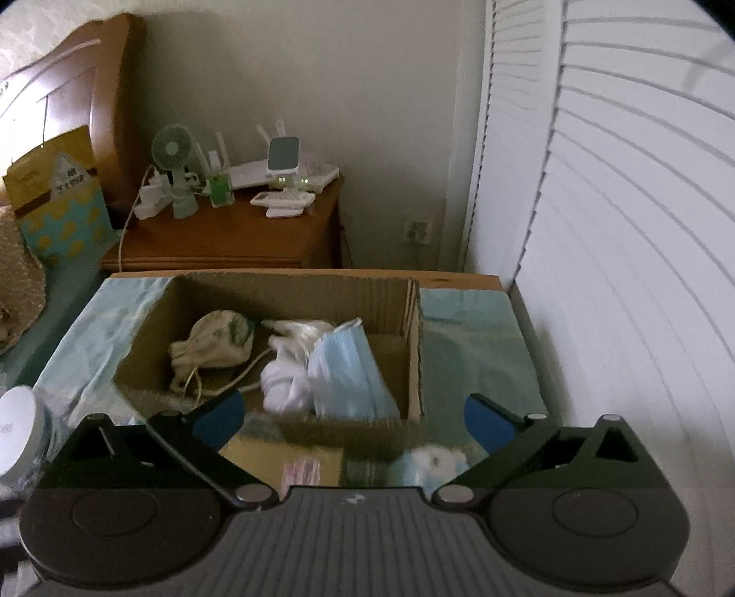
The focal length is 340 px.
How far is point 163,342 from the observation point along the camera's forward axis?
0.27 meters

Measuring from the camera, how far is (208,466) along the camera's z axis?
0.06m

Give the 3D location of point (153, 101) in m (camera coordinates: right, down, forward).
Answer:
(-0.574, -0.592, 0.672)

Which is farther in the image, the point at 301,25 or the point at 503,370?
the point at 301,25

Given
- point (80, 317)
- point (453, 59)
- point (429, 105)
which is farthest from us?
point (429, 105)

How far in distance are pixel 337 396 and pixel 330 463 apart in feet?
0.21

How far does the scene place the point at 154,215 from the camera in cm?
68.7

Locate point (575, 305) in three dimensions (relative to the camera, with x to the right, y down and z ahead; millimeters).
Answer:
(186, -10, 257)

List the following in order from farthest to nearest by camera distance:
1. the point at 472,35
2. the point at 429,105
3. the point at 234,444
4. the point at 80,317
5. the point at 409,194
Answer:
the point at 409,194, the point at 429,105, the point at 472,35, the point at 80,317, the point at 234,444

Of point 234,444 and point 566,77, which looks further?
point 566,77

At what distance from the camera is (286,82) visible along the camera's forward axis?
66.9 centimetres

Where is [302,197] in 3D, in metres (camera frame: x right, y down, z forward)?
(-0.118, -0.233, 0.637)

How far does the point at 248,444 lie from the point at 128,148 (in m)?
0.84

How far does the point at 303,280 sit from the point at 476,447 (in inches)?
7.73

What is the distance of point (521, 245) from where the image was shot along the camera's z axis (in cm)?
38.3

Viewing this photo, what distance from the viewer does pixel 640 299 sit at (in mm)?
167

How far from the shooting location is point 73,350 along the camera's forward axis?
12.36 inches

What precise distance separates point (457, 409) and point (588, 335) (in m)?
0.12

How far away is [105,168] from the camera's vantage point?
60.0 centimetres

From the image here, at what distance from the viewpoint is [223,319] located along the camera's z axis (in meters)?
0.28

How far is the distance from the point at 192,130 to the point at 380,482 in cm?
93.7

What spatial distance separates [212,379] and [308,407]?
0.10 meters

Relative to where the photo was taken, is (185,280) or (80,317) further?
(80,317)
